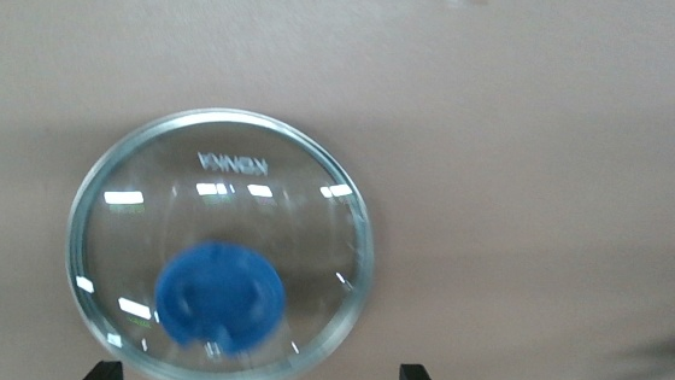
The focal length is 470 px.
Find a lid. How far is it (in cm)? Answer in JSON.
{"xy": [221, 251], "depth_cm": 21.6}
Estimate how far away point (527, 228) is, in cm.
28.8
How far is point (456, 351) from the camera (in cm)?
30.6
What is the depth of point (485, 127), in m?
0.268
